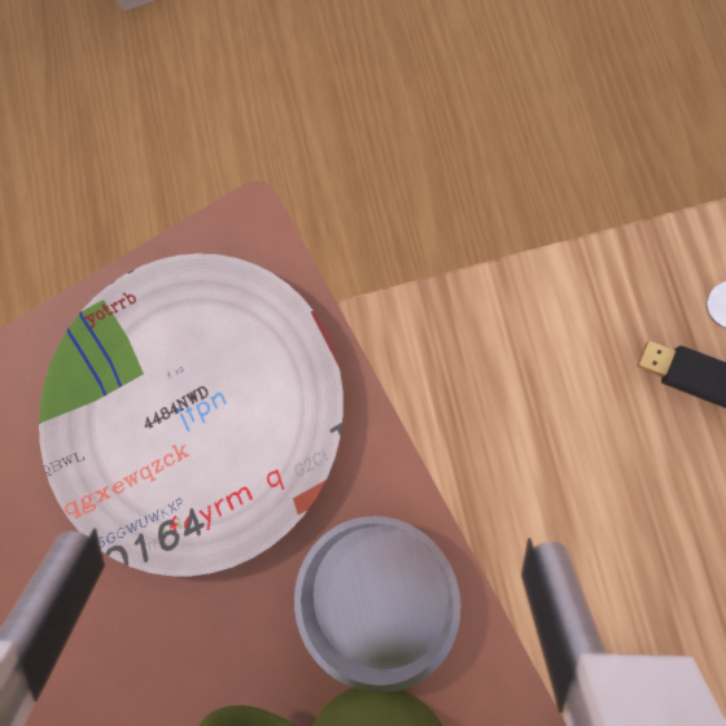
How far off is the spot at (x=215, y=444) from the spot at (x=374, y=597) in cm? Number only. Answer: 10.3
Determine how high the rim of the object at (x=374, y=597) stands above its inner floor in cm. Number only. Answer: 1.2
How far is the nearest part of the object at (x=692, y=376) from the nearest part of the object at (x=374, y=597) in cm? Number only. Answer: 11.8
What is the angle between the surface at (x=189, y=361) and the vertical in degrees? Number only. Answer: 90
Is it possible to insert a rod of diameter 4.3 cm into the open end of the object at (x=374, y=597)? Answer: Yep
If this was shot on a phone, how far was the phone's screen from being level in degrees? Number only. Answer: 13
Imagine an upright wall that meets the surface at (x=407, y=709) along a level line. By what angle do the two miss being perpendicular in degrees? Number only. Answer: 90
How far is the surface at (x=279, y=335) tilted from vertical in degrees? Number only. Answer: 68
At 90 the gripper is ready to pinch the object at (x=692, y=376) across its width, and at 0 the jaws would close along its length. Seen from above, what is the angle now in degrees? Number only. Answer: 23
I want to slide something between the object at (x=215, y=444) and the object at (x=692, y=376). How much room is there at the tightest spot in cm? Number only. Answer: 13.1
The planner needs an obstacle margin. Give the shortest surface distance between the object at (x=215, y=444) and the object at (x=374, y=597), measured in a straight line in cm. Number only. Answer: 1.3
